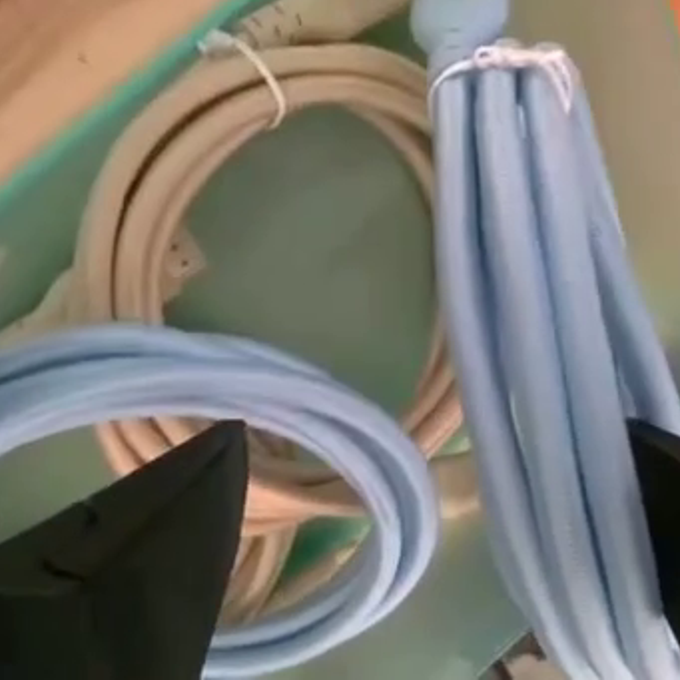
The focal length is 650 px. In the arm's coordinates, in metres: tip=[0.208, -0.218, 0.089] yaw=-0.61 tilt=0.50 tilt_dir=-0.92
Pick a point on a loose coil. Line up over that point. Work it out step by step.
Loose coil: pixel (224, 379)
Going straight down, the gripper lands at: (427, 440)
Error right in the image ≈ -0.026 m
Error up in the image ≈ 0.000 m
Image right, in the arm's axes = (cos(yaw), sin(yaw)) = (cos(-0.61), sin(-0.61)) = (0.820, -0.573)
Image up, in the arm's axes = (-sin(yaw), cos(yaw)) = (0.573, 0.820)
Move = error right * image right + error up * image up = -0.026 * (0.820, -0.573) + 0.000 * (0.573, 0.820) = (-0.021, 0.015) m
Target = tip + move = (0.208, -0.218) + (-0.021, 0.015) = (0.187, -0.203) m
Distance to move = sqrt((-0.021)^2 + 0.015^2) = 0.026 m
Lined up to begin with (within 0.02 m)? 0.026 >= 0.02, so no
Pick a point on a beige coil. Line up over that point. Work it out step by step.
Beige coil: pixel (184, 142)
Going straight down, the gripper lands at: (427, 440)
Error right in the image ≈ -0.022 m
Error up in the image ≈ 0.040 m
Image right, in the arm's axes = (cos(yaw), sin(yaw)) = (cos(-0.61), sin(-0.61)) = (0.820, -0.573)
Image up, in the arm's axes = (-sin(yaw), cos(yaw)) = (0.573, 0.820)
Move = error right * image right + error up * image up = -0.022 * (0.820, -0.573) + 0.040 * (0.573, 0.820) = (0.005, 0.045) m
Target = tip + move = (0.208, -0.218) + (0.005, 0.045) = (0.213, -0.173) m
Distance to move = sqrt(0.005^2 + 0.045^2) = 0.045 m
Lined up to begin with (within 0.02 m)? 0.045 >= 0.02, so no
